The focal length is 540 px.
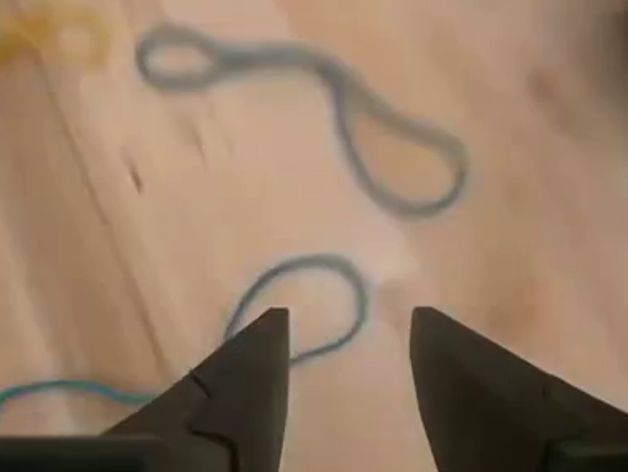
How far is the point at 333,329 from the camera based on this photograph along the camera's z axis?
0.192m

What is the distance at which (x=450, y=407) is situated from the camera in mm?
86

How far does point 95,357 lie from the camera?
0.184 meters

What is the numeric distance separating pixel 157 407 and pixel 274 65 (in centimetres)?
17.9

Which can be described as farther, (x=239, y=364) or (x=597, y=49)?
(x=597, y=49)

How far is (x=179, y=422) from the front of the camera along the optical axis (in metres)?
0.061

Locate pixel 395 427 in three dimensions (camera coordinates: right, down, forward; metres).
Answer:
(0.027, 0.065, 0.183)

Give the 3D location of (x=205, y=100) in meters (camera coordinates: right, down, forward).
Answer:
(-0.043, -0.054, 0.214)

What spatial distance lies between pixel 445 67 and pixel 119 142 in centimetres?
13.5

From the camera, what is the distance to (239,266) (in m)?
0.196

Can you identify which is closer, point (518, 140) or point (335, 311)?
point (335, 311)

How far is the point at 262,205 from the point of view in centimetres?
20.3

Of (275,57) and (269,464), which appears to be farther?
(275,57)

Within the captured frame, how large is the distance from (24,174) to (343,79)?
13.0cm

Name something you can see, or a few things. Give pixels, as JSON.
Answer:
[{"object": "blue band", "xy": [315, 292]}]

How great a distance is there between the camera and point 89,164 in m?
0.204

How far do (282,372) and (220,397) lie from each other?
0.079ft

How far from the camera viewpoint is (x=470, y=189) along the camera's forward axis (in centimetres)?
20.9
